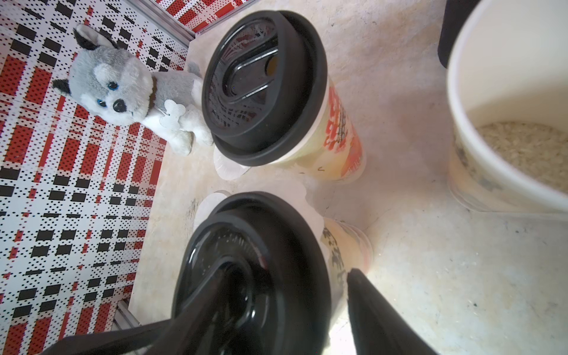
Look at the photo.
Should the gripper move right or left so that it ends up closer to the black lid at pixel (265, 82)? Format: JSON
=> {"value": "left"}
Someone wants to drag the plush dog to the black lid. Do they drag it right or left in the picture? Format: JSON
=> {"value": "right"}
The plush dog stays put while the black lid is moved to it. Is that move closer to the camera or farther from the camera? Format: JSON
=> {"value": "farther"}
